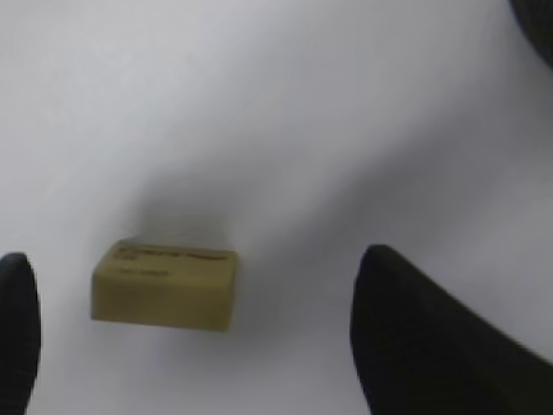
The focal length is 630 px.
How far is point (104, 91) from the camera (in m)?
0.15
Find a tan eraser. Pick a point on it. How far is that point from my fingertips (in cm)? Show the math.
Where the fingertips would meet: at (197, 299), depth ≈ 12.1 cm
Tan eraser: at (147, 286), depth ≈ 14.2 cm
Forward = object depth - fingertip depth = 14.2 - 12.1 = 2.1 cm
Right of the fingertips ≈ -1.1 cm
Down from the fingertips ≈ 0.1 cm
Total distance = √(forward² + right² + down²) = √(2.1² + (-1.1)² + 0.1²) = 2.4 cm
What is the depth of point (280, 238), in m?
0.15
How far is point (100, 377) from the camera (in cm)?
16.7
